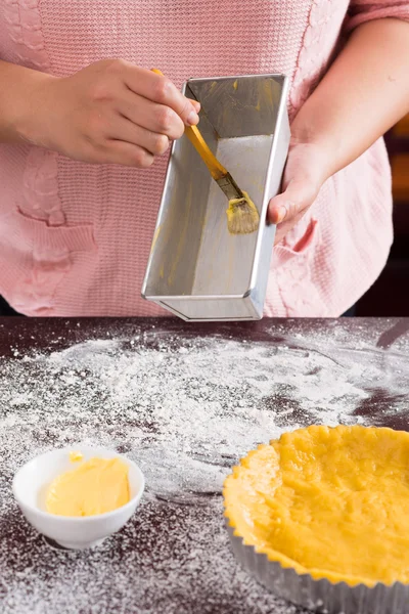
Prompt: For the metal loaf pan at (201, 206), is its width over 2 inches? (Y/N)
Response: Y

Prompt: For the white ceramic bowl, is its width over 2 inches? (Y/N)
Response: Y

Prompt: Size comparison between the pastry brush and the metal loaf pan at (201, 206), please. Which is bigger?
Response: the metal loaf pan

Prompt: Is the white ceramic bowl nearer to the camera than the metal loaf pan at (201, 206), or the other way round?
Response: the white ceramic bowl

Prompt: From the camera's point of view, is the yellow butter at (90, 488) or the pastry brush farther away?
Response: the pastry brush

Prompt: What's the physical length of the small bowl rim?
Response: 3.8 inches

